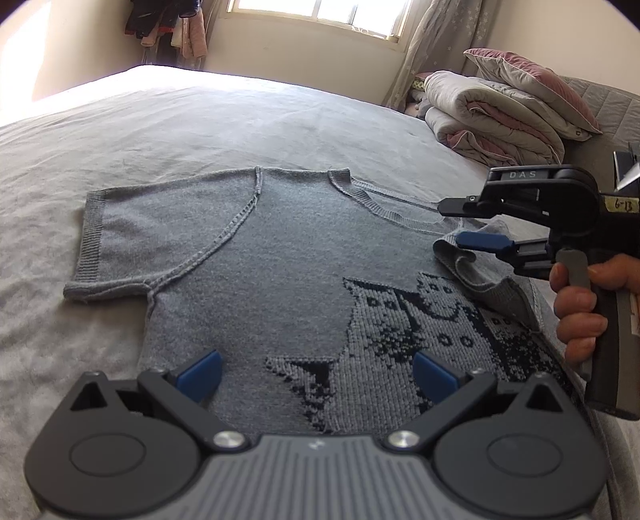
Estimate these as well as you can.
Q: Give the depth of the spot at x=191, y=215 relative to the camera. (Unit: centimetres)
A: Depth: 22.4cm.
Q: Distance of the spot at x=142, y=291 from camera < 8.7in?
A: yes
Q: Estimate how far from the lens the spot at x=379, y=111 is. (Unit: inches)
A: I'd say 39.7in.
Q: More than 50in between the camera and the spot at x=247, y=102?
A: no
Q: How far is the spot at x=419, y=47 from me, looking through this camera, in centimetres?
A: I'd say 151.7cm.
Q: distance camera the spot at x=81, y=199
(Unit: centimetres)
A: Estimated at 21.3cm.
